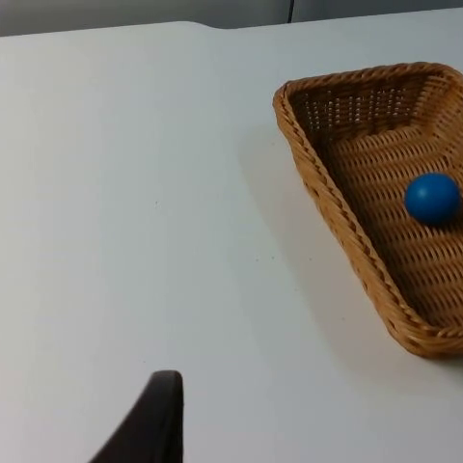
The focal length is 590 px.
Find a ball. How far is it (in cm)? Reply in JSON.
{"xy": [431, 198], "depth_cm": 50.0}
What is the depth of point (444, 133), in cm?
59.2
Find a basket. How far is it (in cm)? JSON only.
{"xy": [400, 193], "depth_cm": 55.0}
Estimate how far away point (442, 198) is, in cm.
49.8
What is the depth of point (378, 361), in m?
0.45
